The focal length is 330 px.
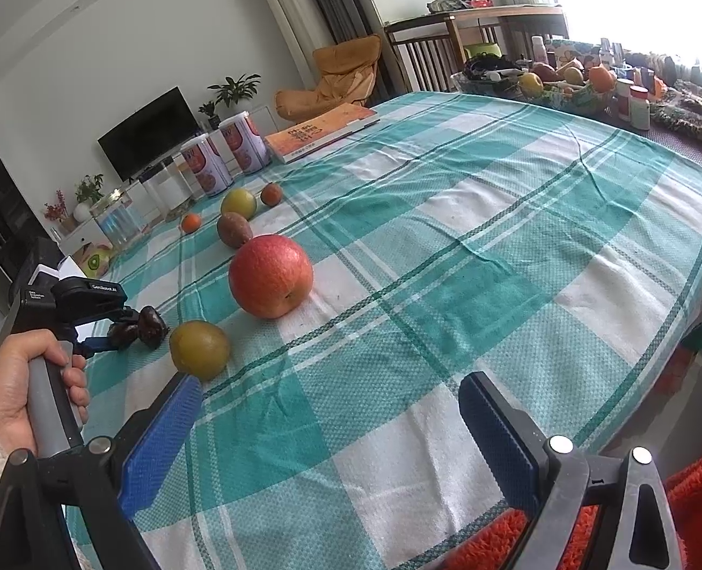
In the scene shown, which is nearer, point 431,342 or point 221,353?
point 431,342

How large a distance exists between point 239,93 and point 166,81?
0.691 m

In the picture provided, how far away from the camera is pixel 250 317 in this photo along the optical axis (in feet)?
0.926

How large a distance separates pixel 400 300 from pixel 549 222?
149 millimetres

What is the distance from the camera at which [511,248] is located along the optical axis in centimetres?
23.9

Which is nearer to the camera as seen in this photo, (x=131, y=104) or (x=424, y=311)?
(x=424, y=311)

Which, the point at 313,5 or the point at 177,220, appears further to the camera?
the point at 313,5

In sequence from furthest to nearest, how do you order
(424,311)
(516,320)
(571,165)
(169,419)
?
(571,165) → (424,311) → (516,320) → (169,419)

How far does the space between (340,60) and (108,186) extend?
2306 millimetres

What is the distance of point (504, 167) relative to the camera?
1.082 feet

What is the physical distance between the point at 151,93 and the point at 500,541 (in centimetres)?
325.1

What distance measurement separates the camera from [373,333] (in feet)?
0.748

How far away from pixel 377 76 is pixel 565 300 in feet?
8.484

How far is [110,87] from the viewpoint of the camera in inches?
76.27

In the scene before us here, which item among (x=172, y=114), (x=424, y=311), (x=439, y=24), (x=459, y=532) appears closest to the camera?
(x=459, y=532)

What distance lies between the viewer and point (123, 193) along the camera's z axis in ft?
1.732

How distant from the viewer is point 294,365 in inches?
8.95

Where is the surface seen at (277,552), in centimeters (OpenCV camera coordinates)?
(-3.7, 14.4, 13.1)

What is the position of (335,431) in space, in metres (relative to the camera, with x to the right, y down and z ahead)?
(-0.008, 0.086, 0.181)

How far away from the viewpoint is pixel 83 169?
2.148 meters

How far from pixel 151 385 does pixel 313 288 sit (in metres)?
0.181

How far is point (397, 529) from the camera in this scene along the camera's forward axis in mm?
129

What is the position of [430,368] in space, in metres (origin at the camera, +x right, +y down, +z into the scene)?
(0.049, 0.050, 0.193)
